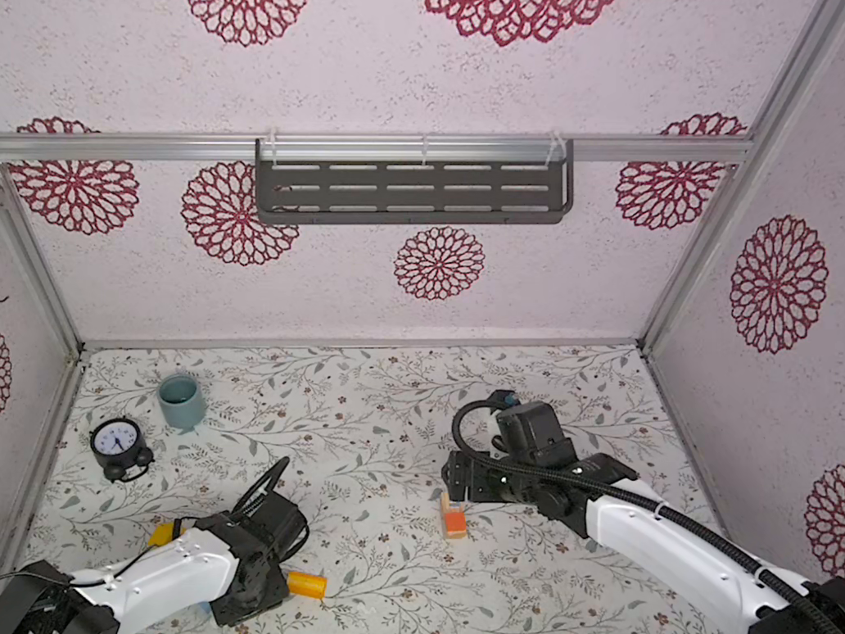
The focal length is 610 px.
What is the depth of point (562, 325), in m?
1.269
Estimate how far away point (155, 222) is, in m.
1.067
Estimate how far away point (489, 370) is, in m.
1.196
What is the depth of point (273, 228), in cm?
108.5
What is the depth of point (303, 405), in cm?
113.9
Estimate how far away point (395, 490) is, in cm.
102.4
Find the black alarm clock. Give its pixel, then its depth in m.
(118, 444), 1.049 m
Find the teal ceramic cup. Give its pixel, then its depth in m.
(183, 396), 1.105 m
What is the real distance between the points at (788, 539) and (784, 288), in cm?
37.8
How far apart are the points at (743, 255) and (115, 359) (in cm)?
114.9
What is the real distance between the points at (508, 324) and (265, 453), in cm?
57.3
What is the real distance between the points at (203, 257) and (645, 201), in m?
0.787
